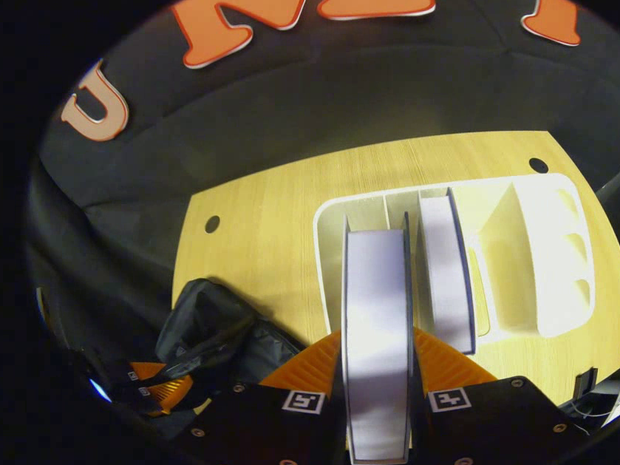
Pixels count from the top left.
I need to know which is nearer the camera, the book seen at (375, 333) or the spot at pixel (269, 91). The book seen at (375, 333).
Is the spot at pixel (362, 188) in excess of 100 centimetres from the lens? Nope.
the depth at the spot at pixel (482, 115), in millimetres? ~345 millimetres.
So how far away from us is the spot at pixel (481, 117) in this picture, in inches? ~13.9 inches.
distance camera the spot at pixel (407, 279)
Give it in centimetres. ~12.1 centimetres.
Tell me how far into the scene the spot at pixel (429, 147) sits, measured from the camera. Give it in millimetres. ~459 millimetres.
